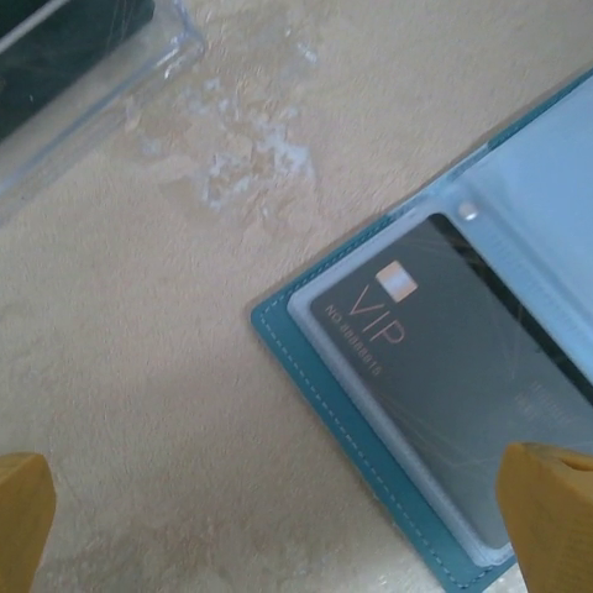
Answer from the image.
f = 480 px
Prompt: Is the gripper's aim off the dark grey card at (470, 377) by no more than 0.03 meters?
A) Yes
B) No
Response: B) No

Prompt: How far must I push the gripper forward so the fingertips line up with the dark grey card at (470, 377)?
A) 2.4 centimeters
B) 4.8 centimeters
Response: B) 4.8 centimeters

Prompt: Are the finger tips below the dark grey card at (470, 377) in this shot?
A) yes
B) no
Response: A) yes

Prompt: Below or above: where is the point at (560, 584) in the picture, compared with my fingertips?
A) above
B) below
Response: B) below

